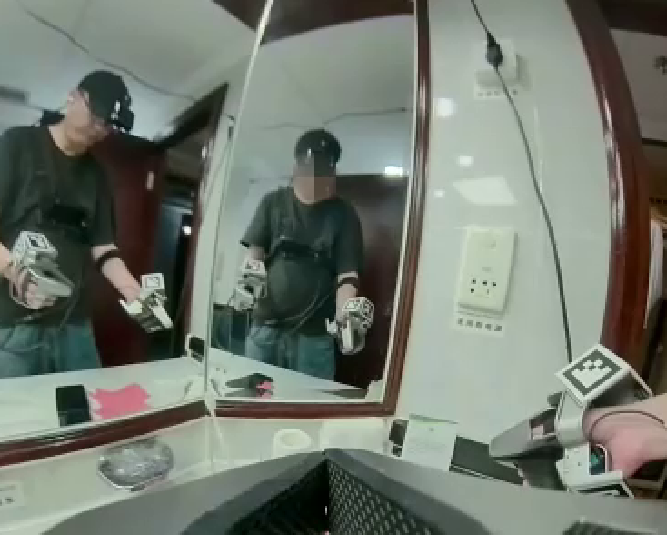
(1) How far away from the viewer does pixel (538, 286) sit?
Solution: 0.419 m
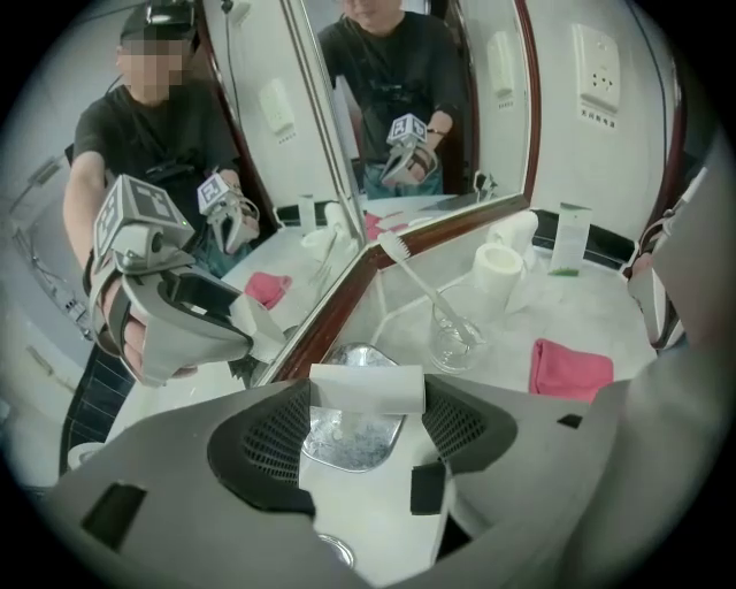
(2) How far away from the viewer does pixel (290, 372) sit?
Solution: 0.122 m
